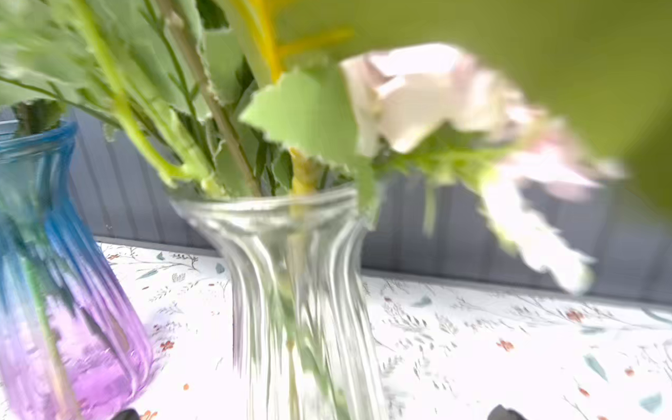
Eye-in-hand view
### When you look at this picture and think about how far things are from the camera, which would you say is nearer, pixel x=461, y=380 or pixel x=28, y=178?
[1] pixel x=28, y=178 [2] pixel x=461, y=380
[1] pixel x=28, y=178

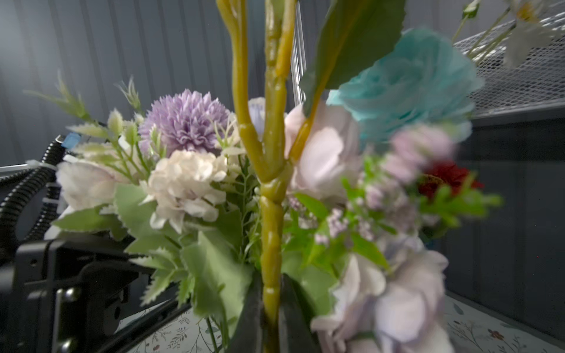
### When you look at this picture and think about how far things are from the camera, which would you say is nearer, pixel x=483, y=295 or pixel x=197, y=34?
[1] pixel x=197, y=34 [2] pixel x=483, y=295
[2] pixel x=483, y=295

